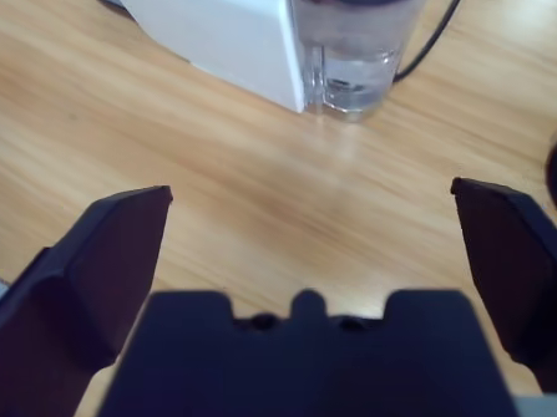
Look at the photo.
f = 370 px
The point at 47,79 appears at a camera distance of 0.400 m.
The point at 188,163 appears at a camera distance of 0.365 m.
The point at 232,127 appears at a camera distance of 0.365 m.
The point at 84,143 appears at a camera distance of 0.383 m.
